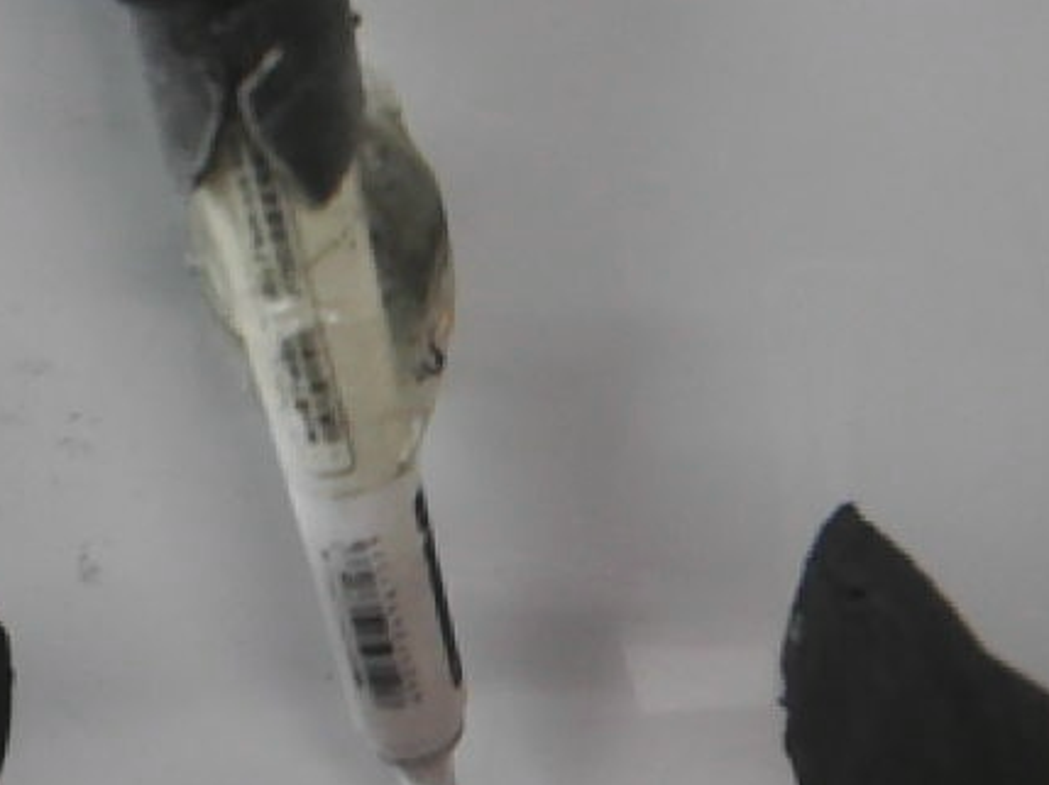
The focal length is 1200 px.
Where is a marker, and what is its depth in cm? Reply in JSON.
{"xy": [316, 216], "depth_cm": 11.7}
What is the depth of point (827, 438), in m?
0.162
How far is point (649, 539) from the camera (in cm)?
16.5
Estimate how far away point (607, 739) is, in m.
0.178
